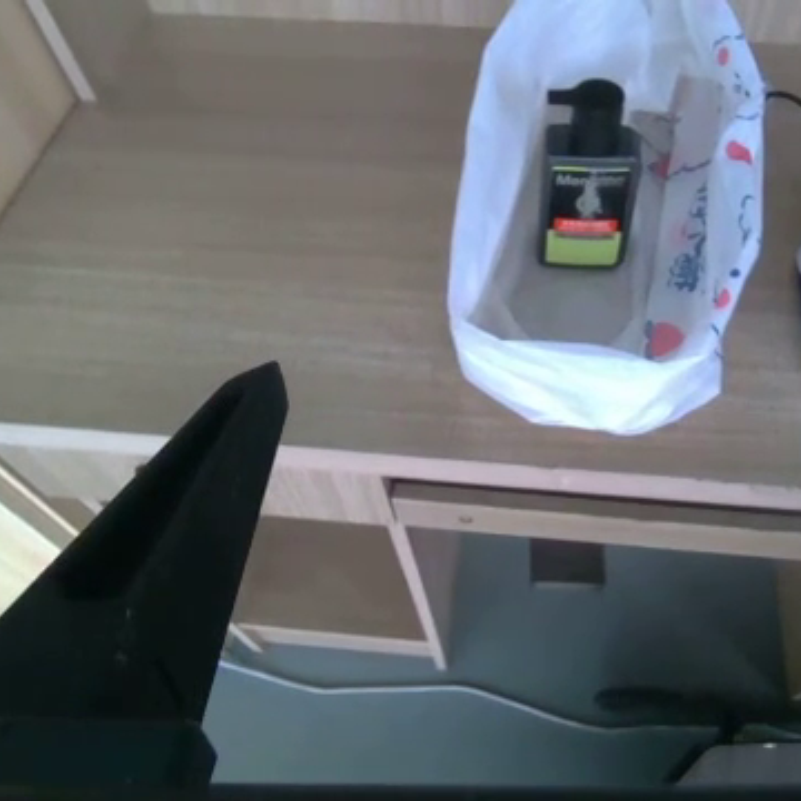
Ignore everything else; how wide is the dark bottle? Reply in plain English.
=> The span of the dark bottle from edge to edge is 5.8 cm.
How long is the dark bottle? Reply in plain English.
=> Measured along its longest side, the dark bottle is about 12.6 cm.
